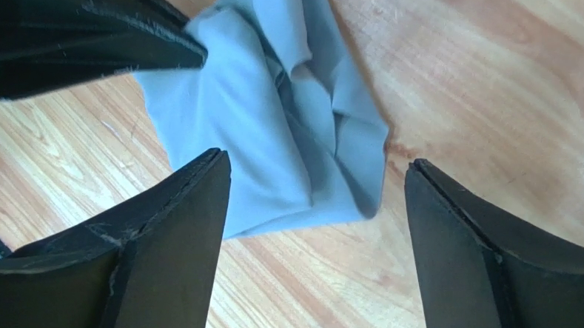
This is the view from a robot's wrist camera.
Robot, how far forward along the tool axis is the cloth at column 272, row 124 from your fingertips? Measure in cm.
~3.1 cm.

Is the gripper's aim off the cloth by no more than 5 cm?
Yep.

